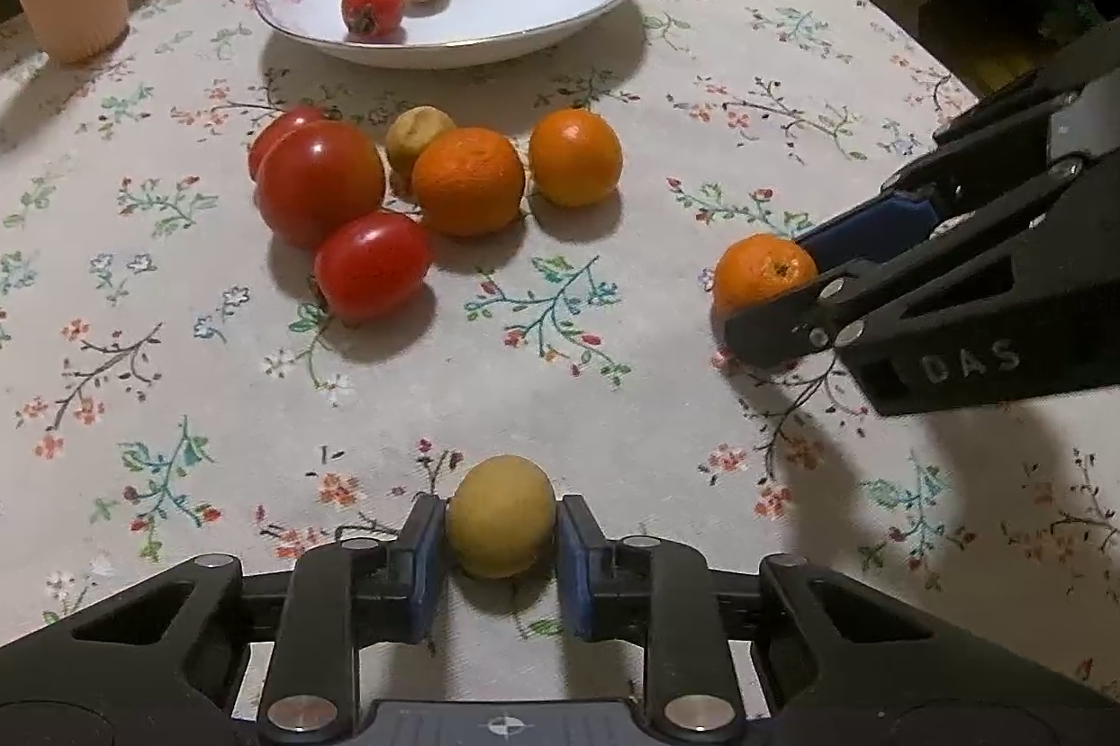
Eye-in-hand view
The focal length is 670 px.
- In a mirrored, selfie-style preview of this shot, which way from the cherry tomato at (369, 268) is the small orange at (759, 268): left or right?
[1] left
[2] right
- 1
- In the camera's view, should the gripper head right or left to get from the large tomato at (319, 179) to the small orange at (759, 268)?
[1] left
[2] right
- 2
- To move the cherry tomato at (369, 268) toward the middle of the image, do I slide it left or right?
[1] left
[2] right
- 2
